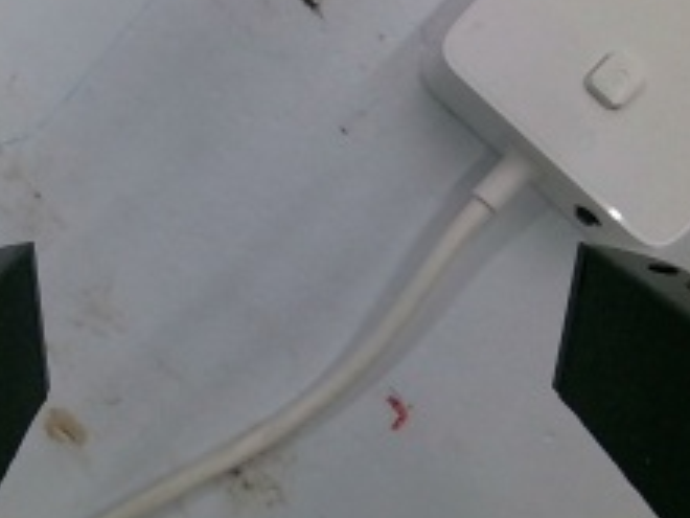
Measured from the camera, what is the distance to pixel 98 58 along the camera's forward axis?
218 mm

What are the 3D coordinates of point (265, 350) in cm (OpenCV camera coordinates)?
(-2.7, 3.0, 22.3)

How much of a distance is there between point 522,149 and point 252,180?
8.2 centimetres

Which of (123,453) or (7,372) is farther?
(123,453)

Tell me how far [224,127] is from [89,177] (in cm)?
4.8

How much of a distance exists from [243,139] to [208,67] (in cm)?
2.6

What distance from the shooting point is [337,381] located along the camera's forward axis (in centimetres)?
21.9

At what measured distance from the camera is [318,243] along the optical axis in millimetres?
223

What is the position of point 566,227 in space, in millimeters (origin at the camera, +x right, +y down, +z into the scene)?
(68, -10, 227)

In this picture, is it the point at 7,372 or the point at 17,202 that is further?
the point at 17,202

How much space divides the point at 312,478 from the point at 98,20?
0.168 m

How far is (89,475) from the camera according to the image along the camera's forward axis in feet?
0.726

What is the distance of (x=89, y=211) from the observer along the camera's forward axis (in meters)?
0.219

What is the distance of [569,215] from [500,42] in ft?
0.192

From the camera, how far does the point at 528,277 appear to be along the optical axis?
227mm

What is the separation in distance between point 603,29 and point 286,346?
12.9cm

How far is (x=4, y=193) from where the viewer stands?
217mm

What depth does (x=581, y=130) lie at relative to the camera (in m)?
0.197

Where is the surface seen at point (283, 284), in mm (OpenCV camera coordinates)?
(-20, 8, 223)

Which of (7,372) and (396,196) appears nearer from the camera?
(7,372)

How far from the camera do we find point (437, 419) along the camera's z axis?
22.7 centimetres
